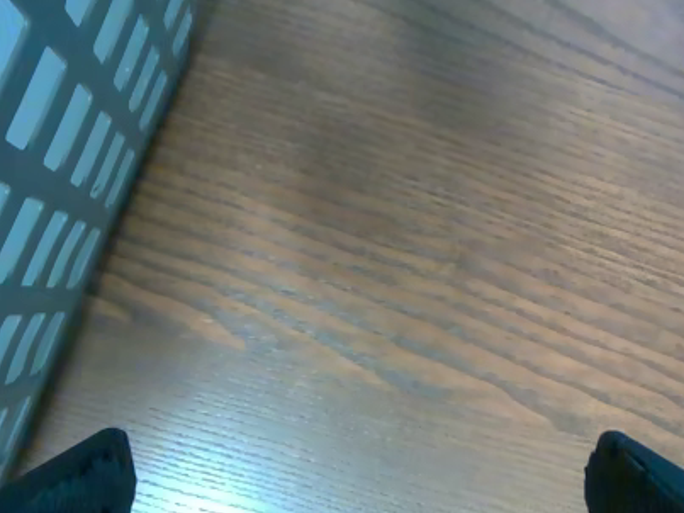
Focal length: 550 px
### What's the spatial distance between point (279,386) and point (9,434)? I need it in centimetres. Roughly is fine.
12

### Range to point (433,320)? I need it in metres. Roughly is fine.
0.28

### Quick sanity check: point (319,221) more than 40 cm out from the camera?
no

